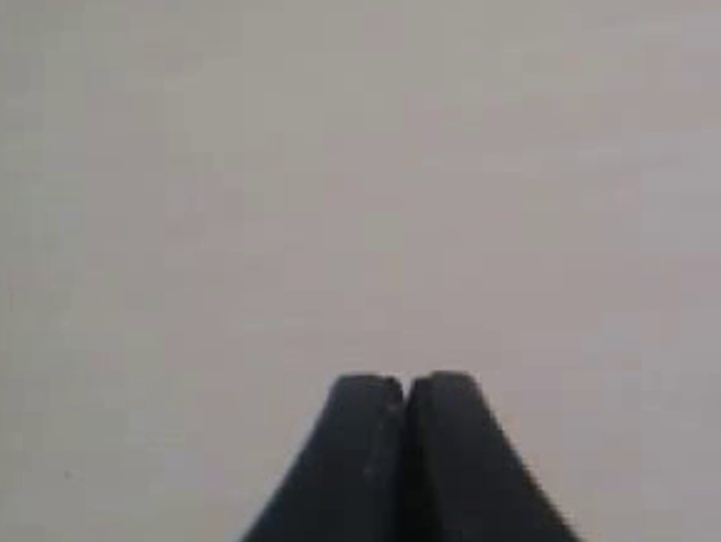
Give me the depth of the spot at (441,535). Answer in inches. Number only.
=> 3.6
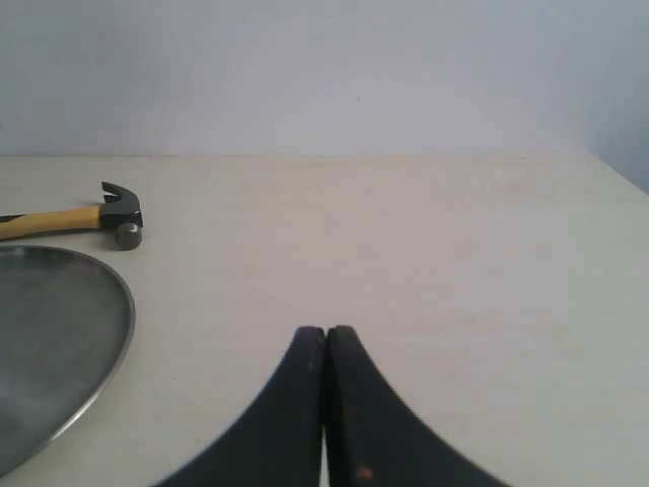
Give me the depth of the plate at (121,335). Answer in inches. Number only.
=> 15.2
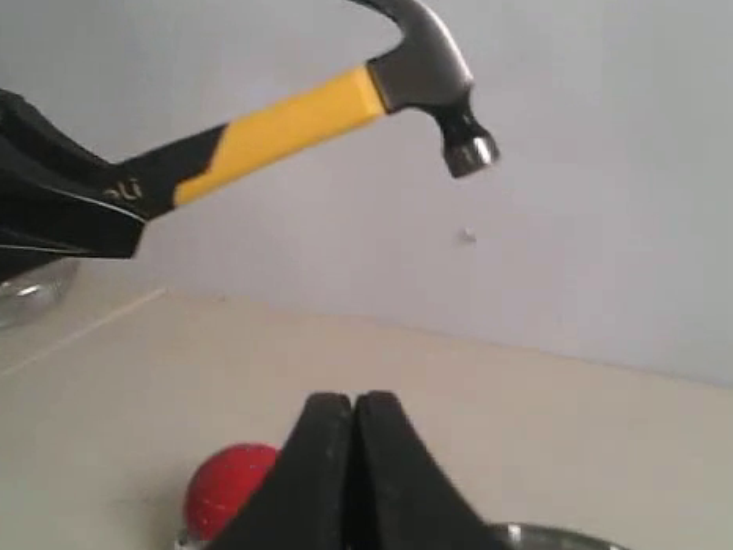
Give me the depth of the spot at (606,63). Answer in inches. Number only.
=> 24.7
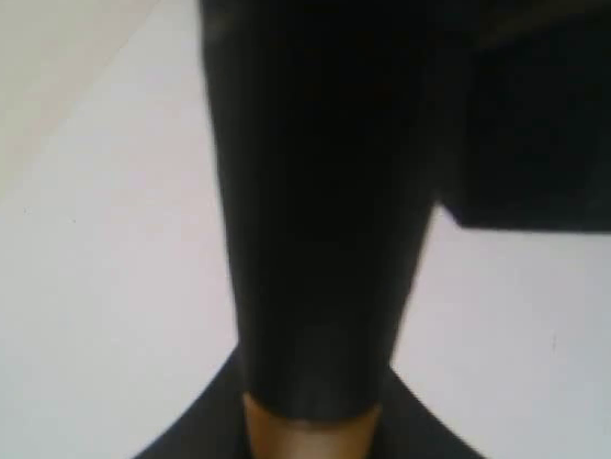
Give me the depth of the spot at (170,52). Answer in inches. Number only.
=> 19.9
